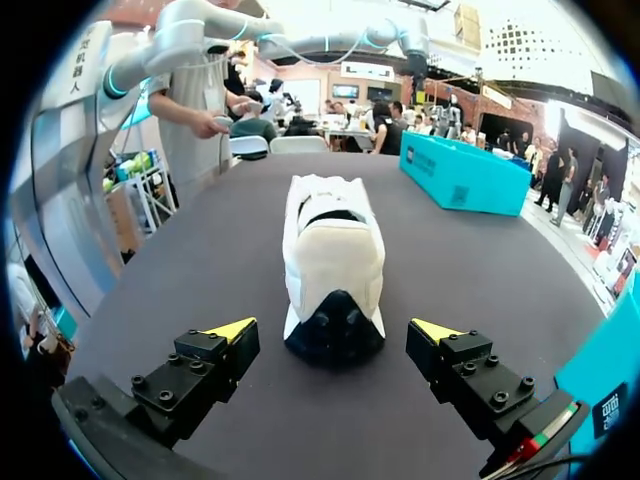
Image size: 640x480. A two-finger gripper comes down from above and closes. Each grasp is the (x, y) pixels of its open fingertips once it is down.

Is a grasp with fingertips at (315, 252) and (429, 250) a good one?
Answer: No

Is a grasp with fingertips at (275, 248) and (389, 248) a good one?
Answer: Yes

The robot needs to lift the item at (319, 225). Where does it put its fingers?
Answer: [[272, 242], [382, 239]]

